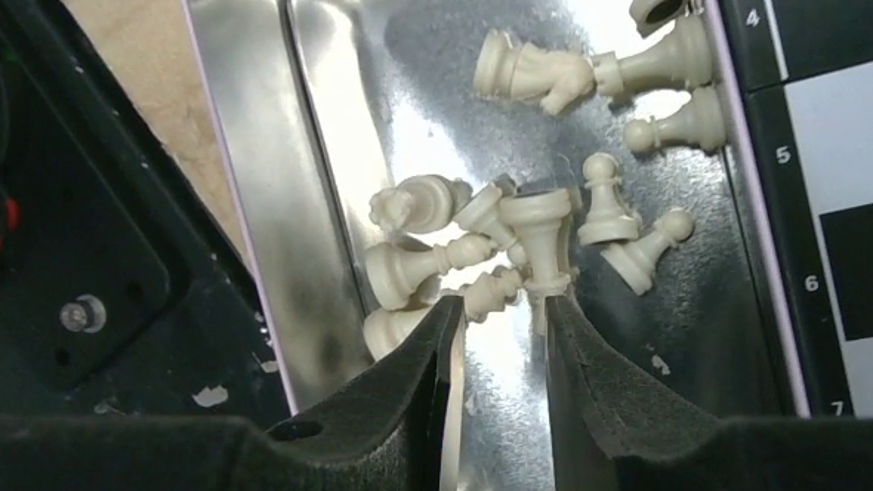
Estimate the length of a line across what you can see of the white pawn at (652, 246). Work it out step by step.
Actual size ~ 2.4 cm
Edges: (620, 275), (688, 214)
Size in pixels = sqrt((688 - 620)**2 + (275 - 214)**2) = 91 px
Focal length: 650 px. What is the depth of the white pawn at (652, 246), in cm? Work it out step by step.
Distance = focal length * actual size / size in pixels = 650 * 2.4 / 91 = 17.1 cm
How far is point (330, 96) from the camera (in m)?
0.193
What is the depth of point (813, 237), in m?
0.152
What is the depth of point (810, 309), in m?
0.154
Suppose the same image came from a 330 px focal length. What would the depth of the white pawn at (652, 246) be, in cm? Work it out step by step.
Distance = focal length * actual size / size in pixels = 330 * 2.4 / 91 = 8.7 cm
